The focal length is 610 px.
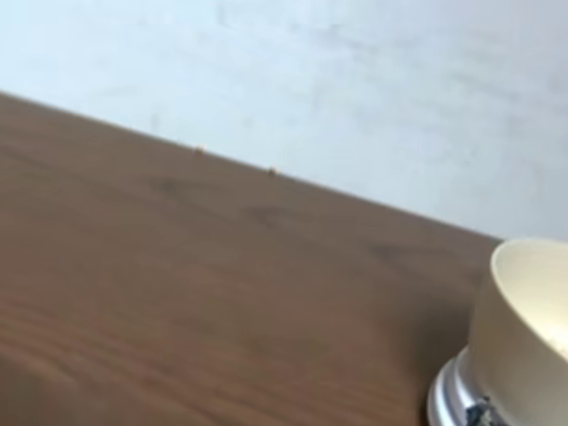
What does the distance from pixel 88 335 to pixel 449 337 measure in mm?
270

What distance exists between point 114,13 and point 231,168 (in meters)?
0.18

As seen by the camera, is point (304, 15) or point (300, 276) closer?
point (300, 276)

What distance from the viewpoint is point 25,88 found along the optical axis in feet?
1.91

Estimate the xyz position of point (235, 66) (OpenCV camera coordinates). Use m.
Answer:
(-0.048, -0.139, 0.580)

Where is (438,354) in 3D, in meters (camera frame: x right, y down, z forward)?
(0.106, 0.100, 0.445)

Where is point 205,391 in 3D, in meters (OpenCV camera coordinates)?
(-0.044, 0.100, 0.331)

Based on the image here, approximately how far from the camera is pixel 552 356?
0.29m

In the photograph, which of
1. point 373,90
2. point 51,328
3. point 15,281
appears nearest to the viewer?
point 51,328

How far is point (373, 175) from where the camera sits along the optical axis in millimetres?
640

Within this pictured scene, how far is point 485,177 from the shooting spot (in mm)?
645

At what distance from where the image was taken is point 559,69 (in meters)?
0.60

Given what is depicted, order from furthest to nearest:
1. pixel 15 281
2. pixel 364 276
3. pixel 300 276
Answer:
pixel 364 276 → pixel 300 276 → pixel 15 281

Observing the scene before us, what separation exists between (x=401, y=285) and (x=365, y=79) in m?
0.20

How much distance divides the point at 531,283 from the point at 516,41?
268 millimetres

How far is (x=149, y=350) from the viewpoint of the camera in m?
0.34

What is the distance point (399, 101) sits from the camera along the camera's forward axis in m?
0.60

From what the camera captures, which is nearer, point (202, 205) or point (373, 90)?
point (202, 205)

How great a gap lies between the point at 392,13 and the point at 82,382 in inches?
16.66

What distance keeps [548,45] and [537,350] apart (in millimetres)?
377

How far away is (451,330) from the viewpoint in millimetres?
478

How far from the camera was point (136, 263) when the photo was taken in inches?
16.19

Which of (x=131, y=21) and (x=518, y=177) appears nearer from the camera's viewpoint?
(x=131, y=21)
